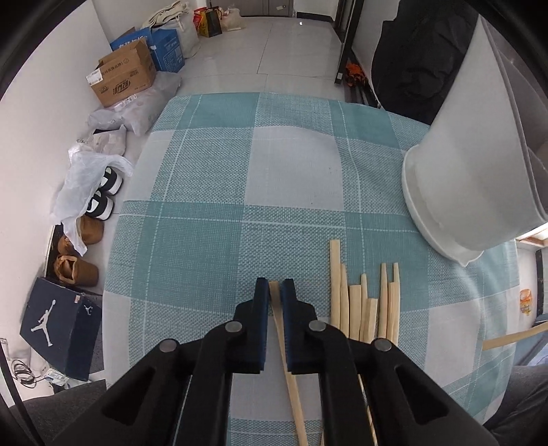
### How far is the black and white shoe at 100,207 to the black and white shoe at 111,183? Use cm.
Close to 9.3 centimeters.

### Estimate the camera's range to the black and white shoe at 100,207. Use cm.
Roughly 52.0 centimeters from the viewpoint.

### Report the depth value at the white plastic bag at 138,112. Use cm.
Roughly 59.4 centimeters from the viewpoint.

